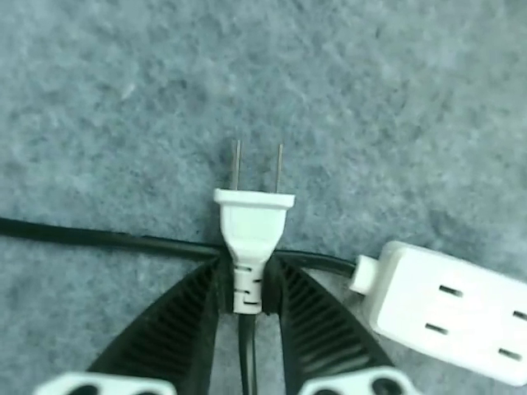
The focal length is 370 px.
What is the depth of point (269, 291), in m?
0.111
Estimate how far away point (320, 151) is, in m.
0.120
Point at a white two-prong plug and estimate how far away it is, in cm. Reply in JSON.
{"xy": [252, 216], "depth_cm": 10.6}
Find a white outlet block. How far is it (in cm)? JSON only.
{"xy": [445, 308], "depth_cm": 11.1}
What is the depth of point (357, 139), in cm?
12.0
